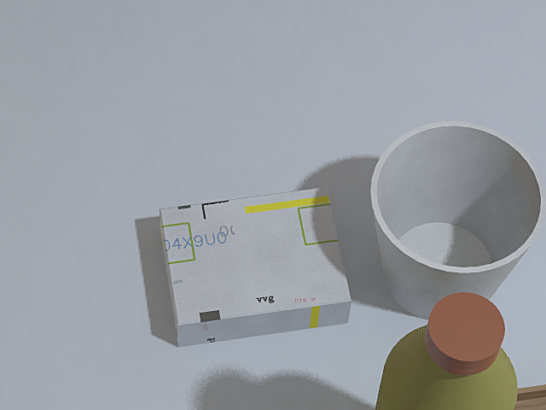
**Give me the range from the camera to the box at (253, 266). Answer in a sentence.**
From the lens, the box at (253, 266) is about 820 mm away.

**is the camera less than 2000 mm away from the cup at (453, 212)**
yep

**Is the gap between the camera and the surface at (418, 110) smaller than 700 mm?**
nope

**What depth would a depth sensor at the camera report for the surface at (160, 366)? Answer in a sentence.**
The z-distance from the camera to the surface at (160, 366) is 820 mm.

